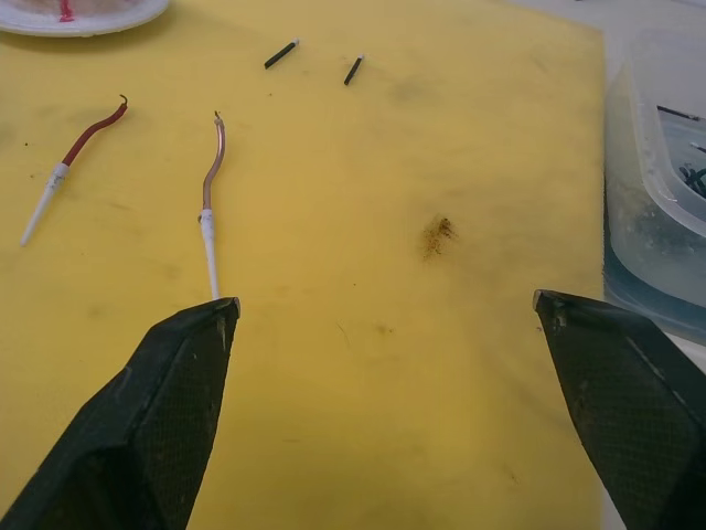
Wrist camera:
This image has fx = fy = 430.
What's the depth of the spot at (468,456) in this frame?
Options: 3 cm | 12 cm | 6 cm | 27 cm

12 cm

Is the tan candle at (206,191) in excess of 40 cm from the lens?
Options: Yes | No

No

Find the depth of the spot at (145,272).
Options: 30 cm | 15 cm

15 cm

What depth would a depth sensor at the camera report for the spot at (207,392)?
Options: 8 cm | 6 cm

8 cm

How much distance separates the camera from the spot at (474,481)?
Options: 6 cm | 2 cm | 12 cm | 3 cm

12 cm

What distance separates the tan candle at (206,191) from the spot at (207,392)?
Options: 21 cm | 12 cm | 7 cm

12 cm

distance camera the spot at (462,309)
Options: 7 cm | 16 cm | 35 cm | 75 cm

16 cm

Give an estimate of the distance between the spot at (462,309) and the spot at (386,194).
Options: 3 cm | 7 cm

7 cm

